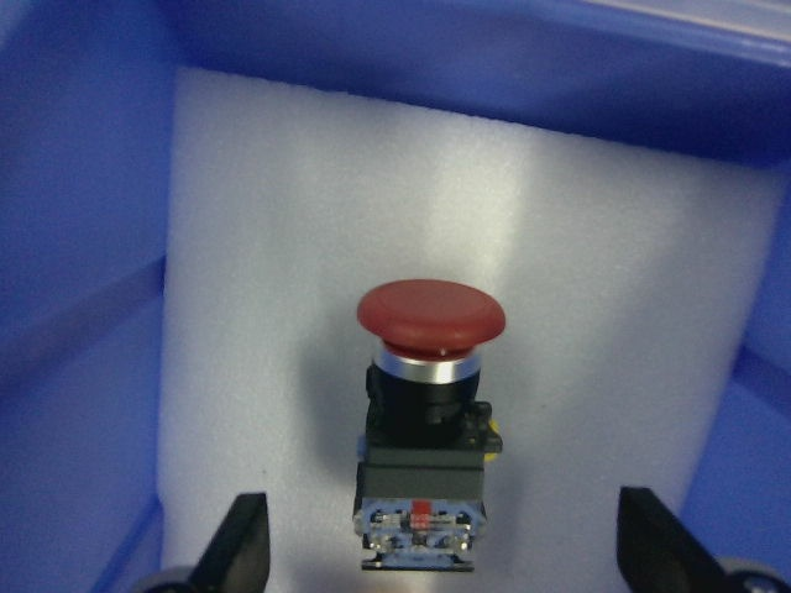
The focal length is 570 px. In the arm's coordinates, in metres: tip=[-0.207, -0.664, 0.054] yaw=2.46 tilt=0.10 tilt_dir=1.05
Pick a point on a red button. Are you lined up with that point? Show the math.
Red button: pixel (427, 320)
Going straight down, the gripper lands at: (440, 503)
Offset right in the image ≈ -0.003 m
Offset up in the image ≈ 0.053 m
Image right, in the arm's axes = (cos(yaw), sin(yaw)) = (cos(2.46), sin(2.46)) = (-0.777, 0.630)
Image up, in the arm's axes = (-sin(yaw), cos(yaw)) = (-0.630, -0.777)
Move = offset right * image right + offset up * image up = -0.003 * (-0.777, 0.630) + 0.053 * (-0.630, -0.777) = (-0.031, -0.043) m
Goal = tip + move = (-0.207, -0.664) + (-0.031, -0.043) = (-0.238, -0.707) m
Distance to move = sqrt((-0.031)^2 + (-0.043)^2) = 0.053 m
Lined up (within 0.02 m)? 0.053 >= 0.02, so no
